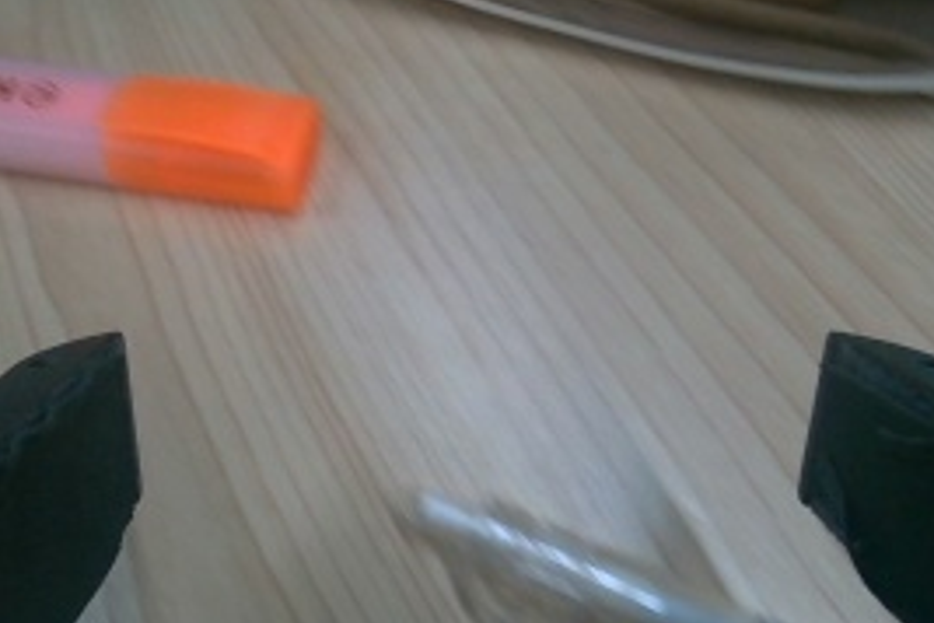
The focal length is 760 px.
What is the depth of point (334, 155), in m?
0.163
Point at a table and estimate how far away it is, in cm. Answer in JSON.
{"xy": [397, 337], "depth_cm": 14.1}
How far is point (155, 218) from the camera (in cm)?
15.6
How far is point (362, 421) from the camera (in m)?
0.133
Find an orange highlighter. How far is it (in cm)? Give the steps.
Pixel: (36, 120)
Edge pixels: (32, 172), (47, 68)
Apparent size = sqrt((47 - 32)^2 + (172 - 68)^2) = 105 px
Real size ≈ 2.2 cm
Distance from the camera = focal length * real size / apparent size = 760 * 2.2 / 105 = 15.9 cm
